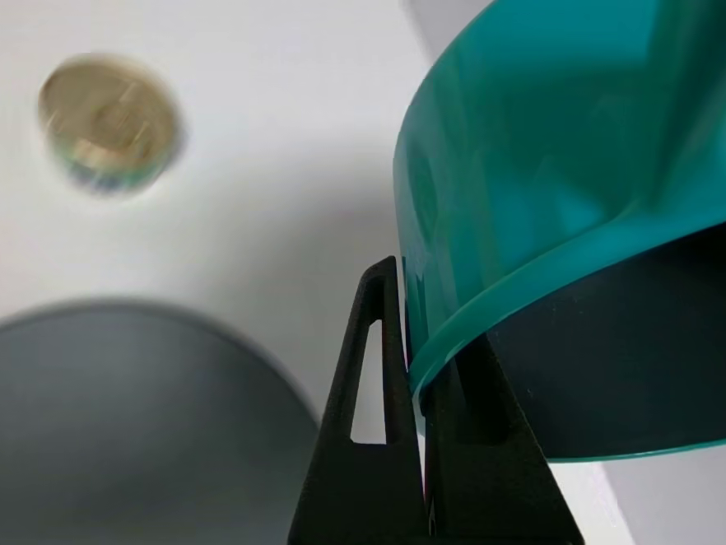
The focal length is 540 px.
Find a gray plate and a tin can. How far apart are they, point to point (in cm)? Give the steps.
Gray plate: pixel (88, 449), depth ~ 25.8 cm
Tin can: pixel (107, 108), depth ~ 28.9 cm
Difference in the image plane ~ 17.7 cm
Depth difference = 28.9 - 25.8 = 3.1 cm
Total distance = sqrt(difference in the image plane**2 + depth difference**2) = sqrt(17.7**2 + 3.1**2) = 18.0 cm
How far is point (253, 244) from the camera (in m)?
0.352
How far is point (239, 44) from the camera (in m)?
0.395
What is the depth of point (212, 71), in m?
0.373
